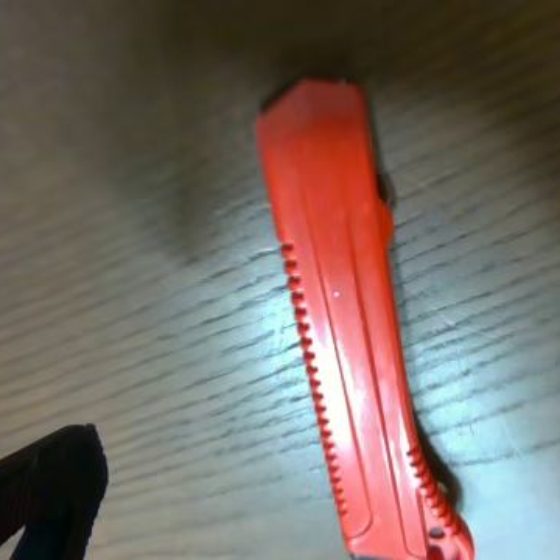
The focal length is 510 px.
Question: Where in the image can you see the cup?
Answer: This photo doesn't show any cup.

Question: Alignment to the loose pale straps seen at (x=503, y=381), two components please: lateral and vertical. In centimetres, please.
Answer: This photo doesn't show any loose pale straps.

